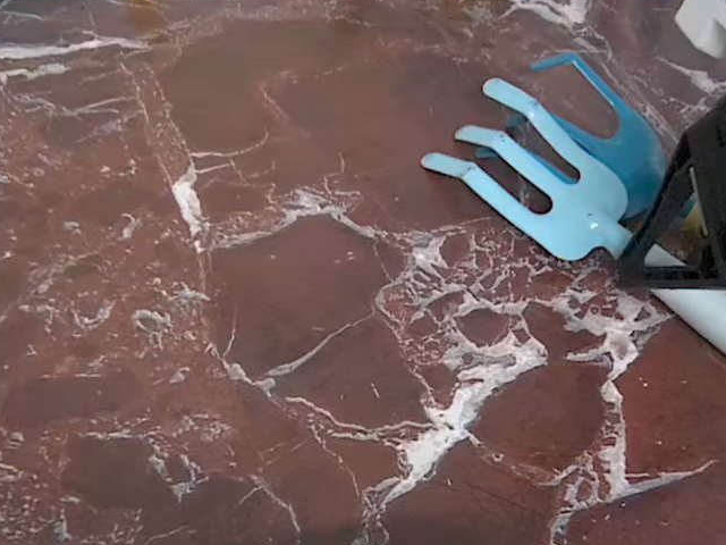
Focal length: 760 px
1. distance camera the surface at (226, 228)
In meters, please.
0.376 meters
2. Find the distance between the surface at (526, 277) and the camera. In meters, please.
0.389 meters
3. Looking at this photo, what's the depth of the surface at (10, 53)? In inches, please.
16.9 inches
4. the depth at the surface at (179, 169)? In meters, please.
0.396 meters
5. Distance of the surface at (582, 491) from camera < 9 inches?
No
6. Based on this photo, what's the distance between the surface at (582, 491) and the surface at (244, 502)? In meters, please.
0.143 meters
